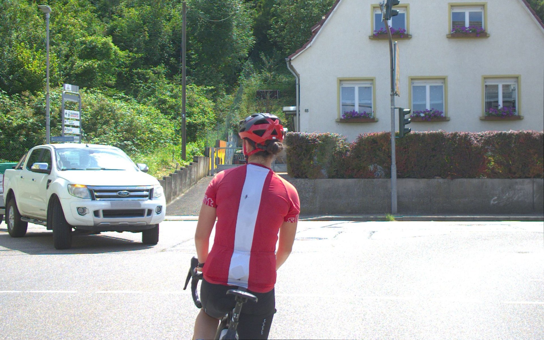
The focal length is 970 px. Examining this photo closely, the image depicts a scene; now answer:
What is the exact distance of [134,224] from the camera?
16371 millimetres

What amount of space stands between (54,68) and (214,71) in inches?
769

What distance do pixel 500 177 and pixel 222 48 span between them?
27.8 m

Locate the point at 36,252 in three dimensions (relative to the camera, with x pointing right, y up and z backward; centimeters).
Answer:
(-384, -140, -1593)

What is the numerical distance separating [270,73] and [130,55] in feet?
54.9

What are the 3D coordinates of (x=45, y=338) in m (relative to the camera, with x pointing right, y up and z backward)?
(-1.90, -1.44, -8.18)

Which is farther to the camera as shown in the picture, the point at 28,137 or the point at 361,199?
the point at 28,137

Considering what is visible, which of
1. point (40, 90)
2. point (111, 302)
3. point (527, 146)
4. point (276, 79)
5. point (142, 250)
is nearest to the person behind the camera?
point (111, 302)

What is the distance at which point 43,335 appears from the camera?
8.37 metres

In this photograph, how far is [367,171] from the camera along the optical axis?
29.8 metres

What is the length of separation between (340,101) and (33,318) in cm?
2645

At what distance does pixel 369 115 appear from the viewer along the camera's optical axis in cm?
3464

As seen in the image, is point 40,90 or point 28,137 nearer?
point 28,137

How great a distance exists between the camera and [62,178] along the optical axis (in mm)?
16944

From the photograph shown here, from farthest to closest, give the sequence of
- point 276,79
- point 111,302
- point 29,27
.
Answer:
point 276,79 → point 29,27 → point 111,302

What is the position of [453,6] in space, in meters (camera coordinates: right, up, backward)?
(6.55, 5.67, -34.66)

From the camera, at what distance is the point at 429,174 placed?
29.4 meters

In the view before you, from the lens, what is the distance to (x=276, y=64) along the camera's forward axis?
6005cm

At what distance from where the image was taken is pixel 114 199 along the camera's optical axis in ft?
52.9

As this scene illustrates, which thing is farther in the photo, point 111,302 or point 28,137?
point 28,137

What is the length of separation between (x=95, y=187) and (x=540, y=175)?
1685 cm

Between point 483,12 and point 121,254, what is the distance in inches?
901

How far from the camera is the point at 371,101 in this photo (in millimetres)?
35512
